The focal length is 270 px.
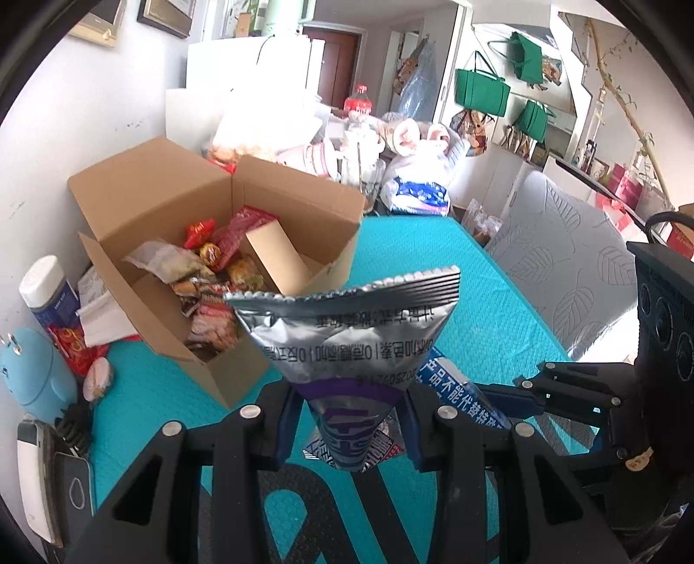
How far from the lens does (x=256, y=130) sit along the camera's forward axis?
457 millimetres

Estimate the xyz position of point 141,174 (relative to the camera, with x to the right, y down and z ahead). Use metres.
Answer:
(-0.317, -0.184, 0.291)

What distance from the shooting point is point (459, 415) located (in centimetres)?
7.5

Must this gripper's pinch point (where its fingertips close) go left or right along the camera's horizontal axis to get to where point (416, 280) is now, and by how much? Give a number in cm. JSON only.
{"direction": "right", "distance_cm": 1.9}

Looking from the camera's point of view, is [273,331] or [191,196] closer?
[273,331]

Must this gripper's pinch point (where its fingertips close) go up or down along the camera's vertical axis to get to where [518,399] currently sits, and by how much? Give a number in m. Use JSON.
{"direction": "down", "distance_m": 0.024}

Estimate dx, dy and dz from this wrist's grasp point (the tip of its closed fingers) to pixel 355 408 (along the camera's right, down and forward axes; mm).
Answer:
(3, 1, -53)

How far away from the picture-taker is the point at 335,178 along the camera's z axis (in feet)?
1.77

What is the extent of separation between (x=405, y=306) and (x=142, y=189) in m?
0.40

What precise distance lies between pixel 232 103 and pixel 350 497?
0.61 metres

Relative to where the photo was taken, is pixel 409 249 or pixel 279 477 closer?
pixel 279 477

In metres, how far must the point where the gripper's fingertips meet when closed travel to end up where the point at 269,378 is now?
0.14

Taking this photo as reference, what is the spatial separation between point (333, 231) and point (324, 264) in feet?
0.19

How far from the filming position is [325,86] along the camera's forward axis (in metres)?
2.92

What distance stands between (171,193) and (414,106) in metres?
2.13

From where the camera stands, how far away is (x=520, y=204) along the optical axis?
55.8 centimetres

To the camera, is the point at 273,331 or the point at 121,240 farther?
the point at 121,240

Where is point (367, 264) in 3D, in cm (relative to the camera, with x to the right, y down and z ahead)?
(3.2, -4.2, 39.4)

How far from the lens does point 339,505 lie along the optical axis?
0.543 feet

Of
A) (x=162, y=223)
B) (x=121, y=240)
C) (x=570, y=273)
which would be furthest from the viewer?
(x=570, y=273)

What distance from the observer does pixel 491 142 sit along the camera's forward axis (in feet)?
5.85

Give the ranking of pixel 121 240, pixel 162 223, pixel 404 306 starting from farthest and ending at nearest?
1. pixel 162 223
2. pixel 121 240
3. pixel 404 306

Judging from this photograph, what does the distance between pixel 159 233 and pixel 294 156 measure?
0.34 m

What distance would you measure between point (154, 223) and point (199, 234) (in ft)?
0.23

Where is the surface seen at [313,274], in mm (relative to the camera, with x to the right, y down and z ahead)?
(-44, -25, 356)

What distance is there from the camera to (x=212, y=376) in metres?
0.16

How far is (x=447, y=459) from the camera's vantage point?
2.39 inches
